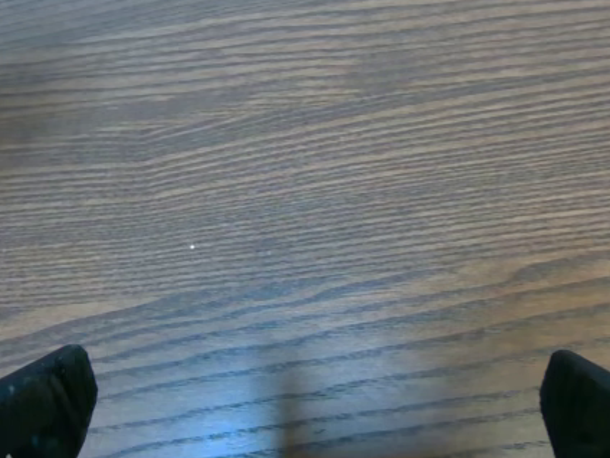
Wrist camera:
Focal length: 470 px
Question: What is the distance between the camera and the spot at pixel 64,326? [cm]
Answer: 20.8 cm

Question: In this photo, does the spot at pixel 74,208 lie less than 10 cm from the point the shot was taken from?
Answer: no

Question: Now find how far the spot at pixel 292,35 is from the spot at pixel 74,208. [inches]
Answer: 5.8 in

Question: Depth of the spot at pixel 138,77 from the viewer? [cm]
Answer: 26.3 cm

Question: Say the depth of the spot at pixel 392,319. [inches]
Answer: 7.4 in

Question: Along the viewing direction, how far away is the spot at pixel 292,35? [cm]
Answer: 25.9 cm

